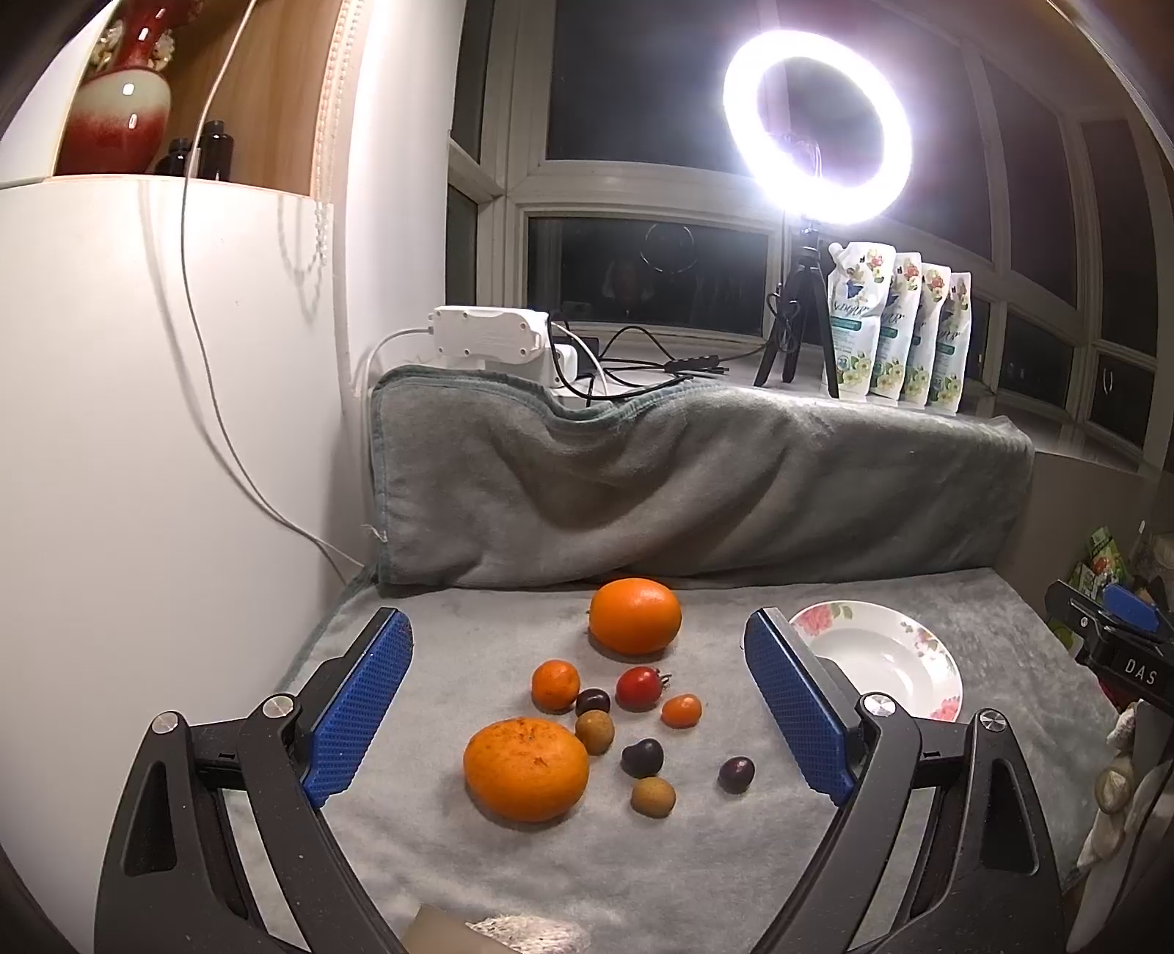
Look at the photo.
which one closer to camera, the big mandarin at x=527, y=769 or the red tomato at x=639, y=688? the big mandarin
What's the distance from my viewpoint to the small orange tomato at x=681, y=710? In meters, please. around 0.29 meters
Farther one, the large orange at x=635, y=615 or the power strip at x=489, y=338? the power strip
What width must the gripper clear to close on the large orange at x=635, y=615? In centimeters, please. around 8 centimeters
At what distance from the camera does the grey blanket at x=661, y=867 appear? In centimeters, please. around 19 centimeters
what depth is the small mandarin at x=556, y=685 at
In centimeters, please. around 30 centimeters
